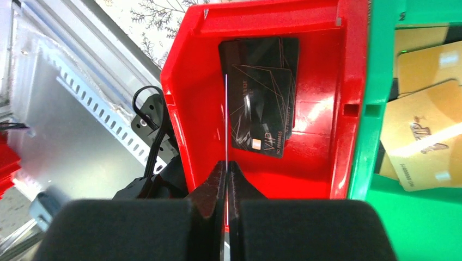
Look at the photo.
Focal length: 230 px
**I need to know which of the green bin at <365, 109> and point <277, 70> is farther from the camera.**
point <277, 70>

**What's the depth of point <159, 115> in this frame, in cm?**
27.6 cm

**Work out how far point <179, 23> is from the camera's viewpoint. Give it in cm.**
21.4 cm

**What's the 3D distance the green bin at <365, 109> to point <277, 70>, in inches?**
3.5 in

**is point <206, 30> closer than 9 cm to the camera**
no

